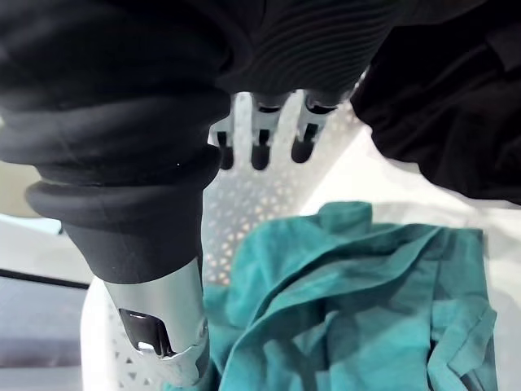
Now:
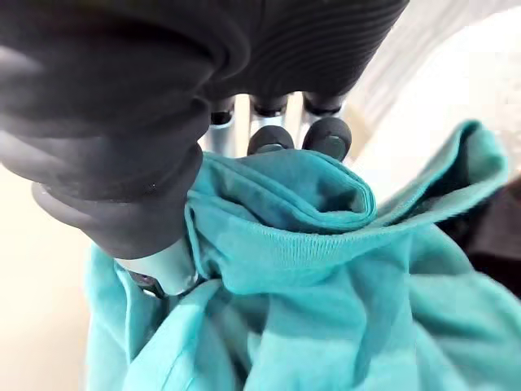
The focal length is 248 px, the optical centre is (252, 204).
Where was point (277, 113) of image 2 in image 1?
on the gripper
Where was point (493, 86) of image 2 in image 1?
out of view
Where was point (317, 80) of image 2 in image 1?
on the gripper
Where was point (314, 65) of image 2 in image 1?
on the gripper
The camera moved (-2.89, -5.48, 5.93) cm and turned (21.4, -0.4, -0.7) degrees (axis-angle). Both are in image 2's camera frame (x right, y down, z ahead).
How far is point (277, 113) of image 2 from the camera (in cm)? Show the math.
In image 1: it moves with the camera, so can't triangulate
Depth by eye ≈ 11.5 cm
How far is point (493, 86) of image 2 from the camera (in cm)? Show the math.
In image 1: out of view, so can't triangulate
Depth by eye ≈ 12.0 cm
